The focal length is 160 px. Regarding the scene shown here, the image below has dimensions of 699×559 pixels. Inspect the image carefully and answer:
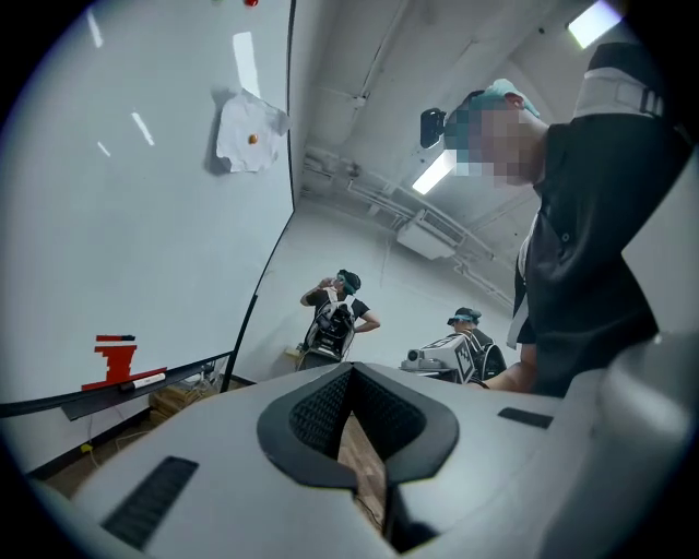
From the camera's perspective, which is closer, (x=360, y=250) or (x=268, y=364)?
(x=268, y=364)

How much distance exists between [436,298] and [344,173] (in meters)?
2.740

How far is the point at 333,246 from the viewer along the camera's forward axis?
263.4cm

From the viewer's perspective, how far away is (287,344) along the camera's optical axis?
2091 millimetres

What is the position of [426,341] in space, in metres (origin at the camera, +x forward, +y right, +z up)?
(2.714, 1.382, -1.117)

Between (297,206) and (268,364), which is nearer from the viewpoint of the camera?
(268,364)

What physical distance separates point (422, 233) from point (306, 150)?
2.081m

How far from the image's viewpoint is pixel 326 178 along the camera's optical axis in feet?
7.341

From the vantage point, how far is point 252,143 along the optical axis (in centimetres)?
35.7

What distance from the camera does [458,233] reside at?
2.370 m

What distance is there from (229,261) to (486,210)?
3.238 meters

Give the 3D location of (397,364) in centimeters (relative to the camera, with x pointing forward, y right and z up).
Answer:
(246.2, 77.1, -138.5)

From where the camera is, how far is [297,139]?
1.457 meters

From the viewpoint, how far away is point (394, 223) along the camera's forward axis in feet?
9.321

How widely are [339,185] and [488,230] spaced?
277.1 centimetres

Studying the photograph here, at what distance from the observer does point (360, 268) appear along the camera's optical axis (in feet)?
8.862

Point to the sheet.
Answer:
[250,133]

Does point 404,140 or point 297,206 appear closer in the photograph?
point 404,140
